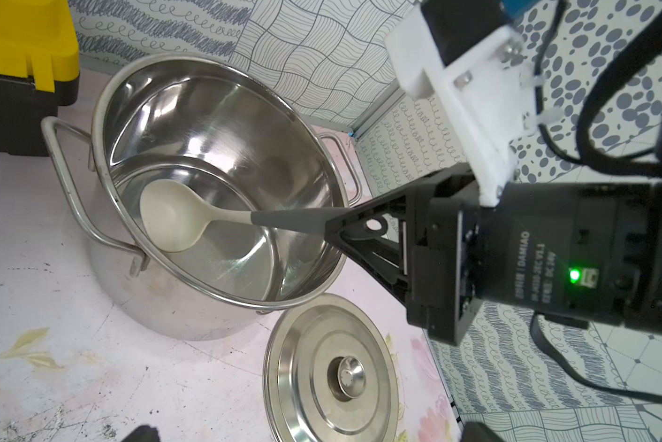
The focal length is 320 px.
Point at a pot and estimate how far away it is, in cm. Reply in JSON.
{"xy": [189, 122], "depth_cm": 39.9}
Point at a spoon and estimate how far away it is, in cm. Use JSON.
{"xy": [177, 214], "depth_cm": 36.1}
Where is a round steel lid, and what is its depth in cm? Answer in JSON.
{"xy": [330, 384], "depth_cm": 46.9}
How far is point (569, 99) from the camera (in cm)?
52.3
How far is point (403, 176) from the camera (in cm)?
77.3
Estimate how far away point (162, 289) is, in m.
0.266
